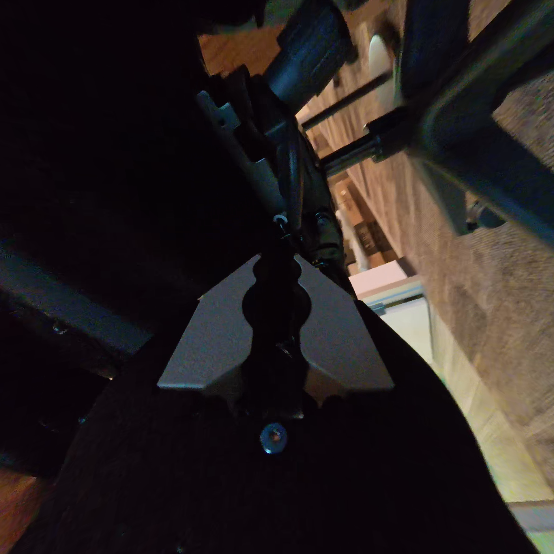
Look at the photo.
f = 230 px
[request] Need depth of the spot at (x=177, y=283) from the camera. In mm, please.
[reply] About 133 millimeters
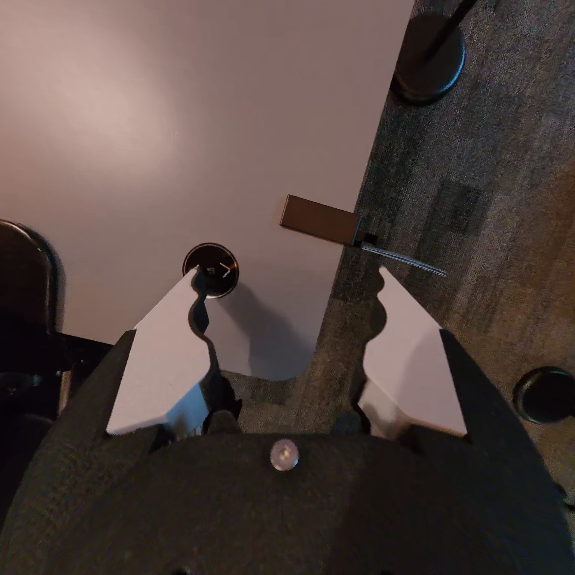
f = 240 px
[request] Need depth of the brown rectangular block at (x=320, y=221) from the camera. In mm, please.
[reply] About 143 millimeters
